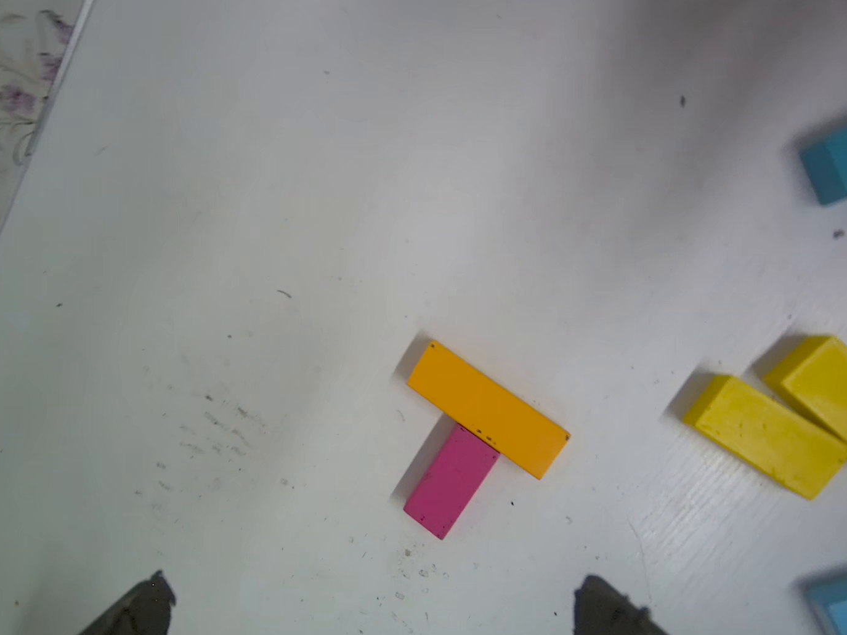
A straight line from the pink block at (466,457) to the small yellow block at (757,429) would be 14 cm long.
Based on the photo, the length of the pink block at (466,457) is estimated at 6 cm.
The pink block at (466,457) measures 3 cm across.
